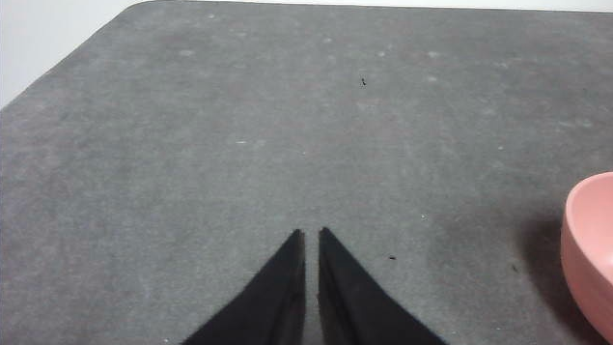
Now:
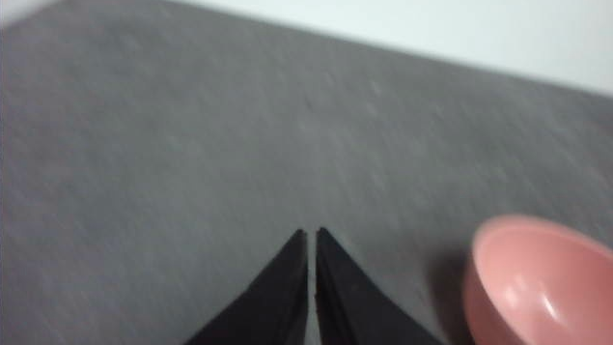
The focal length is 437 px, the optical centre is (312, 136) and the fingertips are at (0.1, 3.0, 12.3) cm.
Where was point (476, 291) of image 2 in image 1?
[573, 254]
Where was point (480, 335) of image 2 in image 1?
[581, 298]
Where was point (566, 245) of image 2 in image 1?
out of view
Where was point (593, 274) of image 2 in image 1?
out of view
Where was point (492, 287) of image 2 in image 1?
[592, 248]
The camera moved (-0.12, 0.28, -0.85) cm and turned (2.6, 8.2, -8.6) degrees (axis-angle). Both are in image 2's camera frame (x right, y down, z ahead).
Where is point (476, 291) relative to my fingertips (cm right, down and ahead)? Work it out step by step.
Same point in image 1: (573, 254)
Lens distortion: small
With the camera's turn undone = (573, 254) rotated by (-2.6, -8.2, 8.6) degrees = (477, 298)
Shift in y = 298 - 291 = 7 px, too small to triangulate
Depth ≈ 23.3 cm
Right of the camera = (x - centre x) · depth / focal length = (476 - 312) · 23.3 / 437 = 8.7 cm
Down from the camera = (y - centre y) · depth / focal length = (291 - 136) · 23.3 / 437 = 8.3 cm
Offset = (right, down, depth) - fingertips = (8.7, 8.3, 23.3) - (0.1, 3.0, 12.3) = (8.6, 5.3, 11.0) cm
Would the fingertips close on that exact spot? no
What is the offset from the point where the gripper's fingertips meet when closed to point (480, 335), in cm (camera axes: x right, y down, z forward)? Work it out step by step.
Same point in image 1: (581, 298)
Lens distortion: small
With the camera's turn undone = (581, 298) rotated by (-2.6, -8.2, 8.6) degrees = (479, 341)
Shift in y = 341 - 335 = 6 px, too small to triangulate
Depth ≈ 23.4 cm
Right of the camera = (x - centre x) · depth / focal length = (480 - 312) · 23.4 / 437 = 9.0 cm
Down from the camera = (y - centre y) · depth / focal length = (335 - 136) · 23.4 / 437 = 10.7 cm
Offset = (right, down, depth) - fingertips = (9.0, 10.7, 23.4) - (0.1, 3.0, 12.3) = (8.9, 7.7, 11.1) cm
Would the fingertips close on that exact spot? no
